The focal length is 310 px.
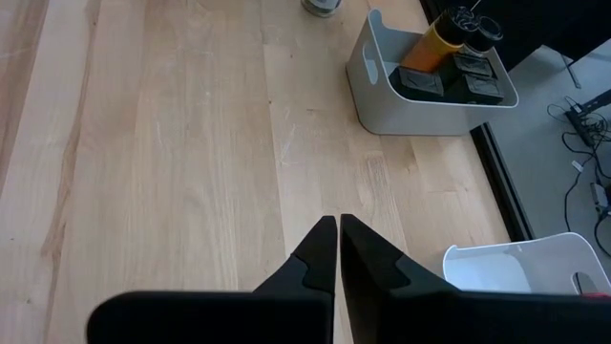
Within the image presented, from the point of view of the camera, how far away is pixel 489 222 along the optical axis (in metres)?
0.400

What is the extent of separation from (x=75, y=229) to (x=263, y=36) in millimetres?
308

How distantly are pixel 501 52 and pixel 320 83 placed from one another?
1.734 metres

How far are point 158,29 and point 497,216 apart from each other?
0.491 m

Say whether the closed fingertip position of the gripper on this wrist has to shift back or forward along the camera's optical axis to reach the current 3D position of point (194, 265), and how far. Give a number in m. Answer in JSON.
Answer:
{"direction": "forward", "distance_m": 0.168}

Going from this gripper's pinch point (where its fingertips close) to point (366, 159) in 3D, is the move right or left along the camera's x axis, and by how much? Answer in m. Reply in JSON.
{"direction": "right", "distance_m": 0.061}

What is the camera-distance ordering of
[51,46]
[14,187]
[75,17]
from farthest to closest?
[75,17], [51,46], [14,187]

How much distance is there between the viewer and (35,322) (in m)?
0.229

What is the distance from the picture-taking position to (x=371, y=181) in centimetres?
37.1

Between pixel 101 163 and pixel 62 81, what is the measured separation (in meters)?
0.101

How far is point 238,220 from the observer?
30.5cm

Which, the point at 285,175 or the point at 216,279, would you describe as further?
the point at 285,175

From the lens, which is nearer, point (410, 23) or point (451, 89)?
point (451, 89)

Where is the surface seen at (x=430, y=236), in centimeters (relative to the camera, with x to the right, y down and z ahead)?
(14.4, 7.4, 36.4)

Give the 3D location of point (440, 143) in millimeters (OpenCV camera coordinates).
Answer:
(185, -42, 431)

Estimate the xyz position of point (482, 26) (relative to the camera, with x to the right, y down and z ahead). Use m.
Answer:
(0.216, -0.182, 0.379)

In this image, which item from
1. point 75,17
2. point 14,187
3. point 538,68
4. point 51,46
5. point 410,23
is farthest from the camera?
point 538,68

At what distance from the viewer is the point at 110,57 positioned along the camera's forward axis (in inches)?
13.15

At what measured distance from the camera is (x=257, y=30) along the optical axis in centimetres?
41.4

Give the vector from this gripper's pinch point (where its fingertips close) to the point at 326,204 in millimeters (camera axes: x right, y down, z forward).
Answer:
(10, 15, 232)

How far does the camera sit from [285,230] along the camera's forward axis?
1.033 ft

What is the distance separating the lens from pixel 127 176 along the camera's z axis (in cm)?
29.0

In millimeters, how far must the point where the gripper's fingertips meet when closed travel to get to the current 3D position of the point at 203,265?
210

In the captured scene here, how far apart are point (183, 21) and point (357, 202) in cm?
30.9

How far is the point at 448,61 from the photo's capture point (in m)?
0.384

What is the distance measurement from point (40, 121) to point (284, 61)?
0.269 metres

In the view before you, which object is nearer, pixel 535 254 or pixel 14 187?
pixel 14 187
